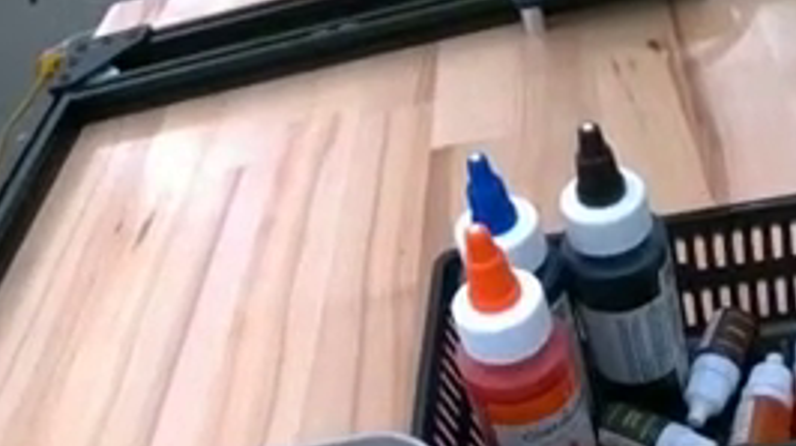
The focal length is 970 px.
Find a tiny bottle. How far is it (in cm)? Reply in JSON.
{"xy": [734, 327], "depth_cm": 35.2}
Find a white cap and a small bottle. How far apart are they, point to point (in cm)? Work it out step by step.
White cap: pixel (605, 228), depth ≈ 29.6 cm
Small bottle: pixel (528, 393), depth ≈ 28.9 cm
Offset across the image ≈ 5.5 cm
Depth offset = 29.6 - 28.9 = 0.7 cm
Distance = √(offset across the image² + depth offset²) = √(5.5² + 0.7²) = 5.5 cm
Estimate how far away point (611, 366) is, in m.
0.33
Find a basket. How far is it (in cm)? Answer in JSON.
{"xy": [779, 258], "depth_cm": 35.1}
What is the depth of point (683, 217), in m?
0.34
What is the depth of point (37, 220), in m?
0.57
